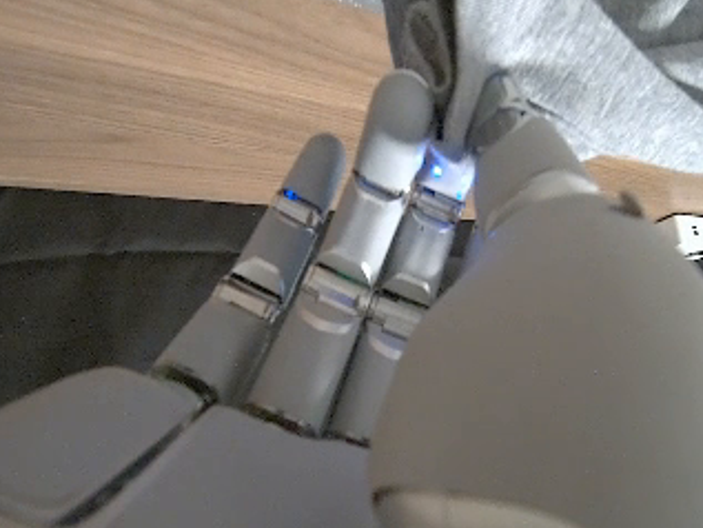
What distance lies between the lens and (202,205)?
49.4 cm

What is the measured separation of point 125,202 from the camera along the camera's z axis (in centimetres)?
46.8

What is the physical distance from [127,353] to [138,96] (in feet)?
0.62

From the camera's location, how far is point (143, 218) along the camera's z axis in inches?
18.44

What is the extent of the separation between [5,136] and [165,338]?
17.2 centimetres

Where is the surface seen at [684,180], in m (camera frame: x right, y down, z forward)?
(0.429, -0.098, 0.605)

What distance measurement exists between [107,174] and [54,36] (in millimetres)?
146

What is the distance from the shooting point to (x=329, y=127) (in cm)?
40.9

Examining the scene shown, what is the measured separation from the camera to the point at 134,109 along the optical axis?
36.6 centimetres

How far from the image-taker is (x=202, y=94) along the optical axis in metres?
0.36

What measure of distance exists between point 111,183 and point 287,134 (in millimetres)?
160

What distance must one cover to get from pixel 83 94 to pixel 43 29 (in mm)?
53

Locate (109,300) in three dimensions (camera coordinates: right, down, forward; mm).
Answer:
(-200, 31, 434)

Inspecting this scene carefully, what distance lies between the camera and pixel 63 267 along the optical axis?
43.1 centimetres

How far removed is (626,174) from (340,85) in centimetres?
38.8

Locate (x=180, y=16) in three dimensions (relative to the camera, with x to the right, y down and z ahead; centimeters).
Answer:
(-9.2, -12.5, 29.8)

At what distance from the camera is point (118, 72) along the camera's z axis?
1.094ft

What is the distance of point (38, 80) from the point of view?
33.4 centimetres
